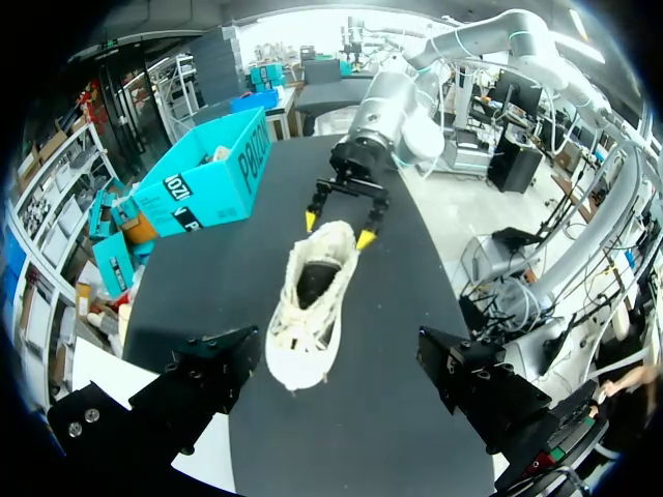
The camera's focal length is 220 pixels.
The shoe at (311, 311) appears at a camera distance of 0.245 meters.
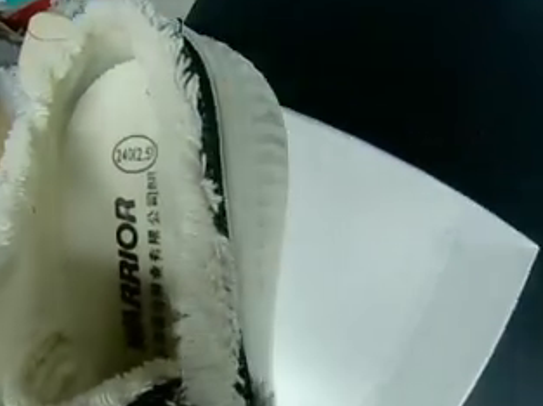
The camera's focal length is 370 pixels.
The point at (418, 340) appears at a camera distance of 0.162 meters.
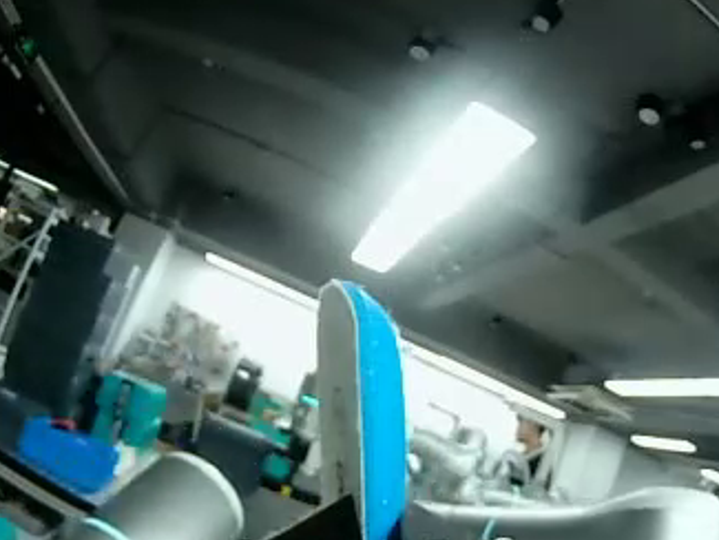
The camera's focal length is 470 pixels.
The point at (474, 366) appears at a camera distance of 6.127 meters.
